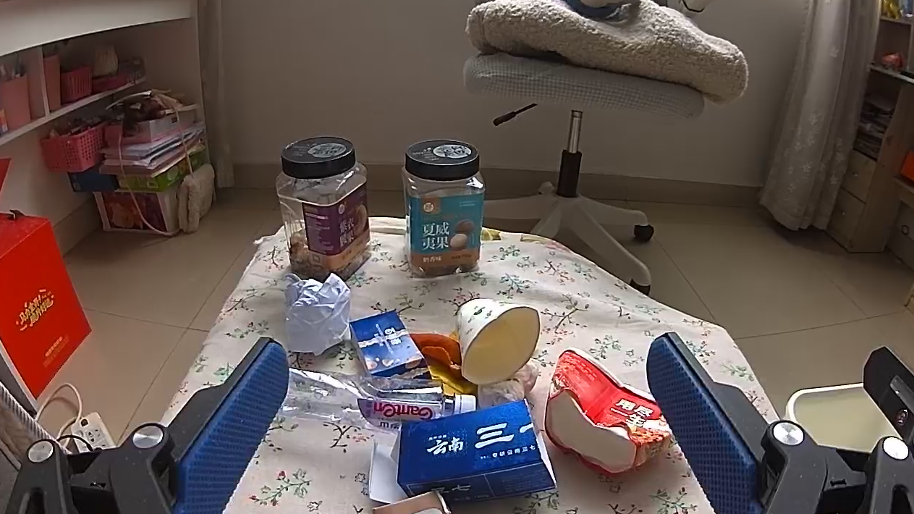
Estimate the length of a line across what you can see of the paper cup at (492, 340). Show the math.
Actual size ≈ 7.0 cm
Endpoints: (459, 342), (537, 339)
Size in pixels = sqrt((537 - 459)^2 + (342 - 339)^2) = 78 px
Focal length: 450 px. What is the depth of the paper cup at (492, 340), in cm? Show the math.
Depth = focal length * actual size / size in pixels = 450 * 7.0 / 78 = 40.4 cm
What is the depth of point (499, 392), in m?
0.371
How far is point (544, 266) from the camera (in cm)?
61.4
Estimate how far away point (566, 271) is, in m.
0.609
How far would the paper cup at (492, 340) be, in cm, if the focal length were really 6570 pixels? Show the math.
Depth = focal length * actual size / size in pixels = 6570 * 7.0 / 78 = 589.6 cm
